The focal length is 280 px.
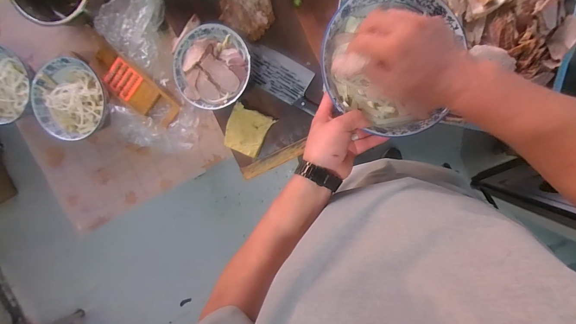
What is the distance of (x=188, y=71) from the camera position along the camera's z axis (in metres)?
0.657

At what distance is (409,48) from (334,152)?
143 mm

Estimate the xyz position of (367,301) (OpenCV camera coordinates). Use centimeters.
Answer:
(6.5, 11.4, 22.8)

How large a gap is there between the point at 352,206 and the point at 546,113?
21.0 centimetres

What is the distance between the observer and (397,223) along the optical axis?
0.308 meters

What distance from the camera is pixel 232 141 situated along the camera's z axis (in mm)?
711

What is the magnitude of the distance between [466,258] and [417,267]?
43 mm

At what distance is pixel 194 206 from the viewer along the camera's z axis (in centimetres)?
167.1

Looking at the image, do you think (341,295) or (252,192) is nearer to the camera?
(341,295)

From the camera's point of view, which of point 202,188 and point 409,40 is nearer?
point 409,40

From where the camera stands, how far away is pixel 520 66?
453 millimetres

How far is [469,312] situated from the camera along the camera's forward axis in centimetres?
20.4

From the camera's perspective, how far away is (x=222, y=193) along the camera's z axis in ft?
5.480

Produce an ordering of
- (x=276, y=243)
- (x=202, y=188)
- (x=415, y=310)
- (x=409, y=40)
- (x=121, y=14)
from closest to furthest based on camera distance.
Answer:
(x=415, y=310), (x=409, y=40), (x=276, y=243), (x=121, y=14), (x=202, y=188)

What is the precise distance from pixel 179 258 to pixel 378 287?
6.001ft

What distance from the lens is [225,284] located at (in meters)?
0.378

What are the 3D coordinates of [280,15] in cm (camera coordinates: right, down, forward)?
(-1.9, -34.9, 66.6)

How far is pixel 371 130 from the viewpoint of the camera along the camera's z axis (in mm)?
404

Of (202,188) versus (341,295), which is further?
(202,188)

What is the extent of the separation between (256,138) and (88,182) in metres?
0.561

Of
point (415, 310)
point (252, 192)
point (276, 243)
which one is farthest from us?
point (252, 192)

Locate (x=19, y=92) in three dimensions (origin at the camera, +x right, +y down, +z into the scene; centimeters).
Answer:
(-77.6, -20.0, 80.9)

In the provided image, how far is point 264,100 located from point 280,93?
47 millimetres
